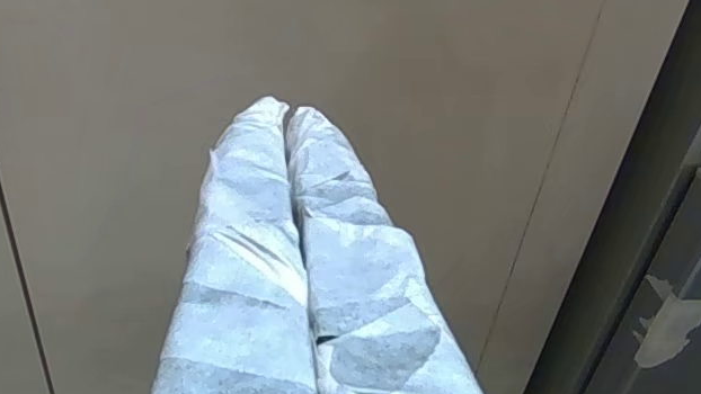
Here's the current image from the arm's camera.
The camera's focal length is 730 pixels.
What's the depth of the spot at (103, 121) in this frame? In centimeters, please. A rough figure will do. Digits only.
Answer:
45
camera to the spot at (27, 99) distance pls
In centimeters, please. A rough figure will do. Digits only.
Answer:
43
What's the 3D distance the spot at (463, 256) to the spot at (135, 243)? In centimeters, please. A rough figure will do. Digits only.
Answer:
26
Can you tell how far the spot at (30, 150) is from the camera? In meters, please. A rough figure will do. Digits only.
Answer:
0.46
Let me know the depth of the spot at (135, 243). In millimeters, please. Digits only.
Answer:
533
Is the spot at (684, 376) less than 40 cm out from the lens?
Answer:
no
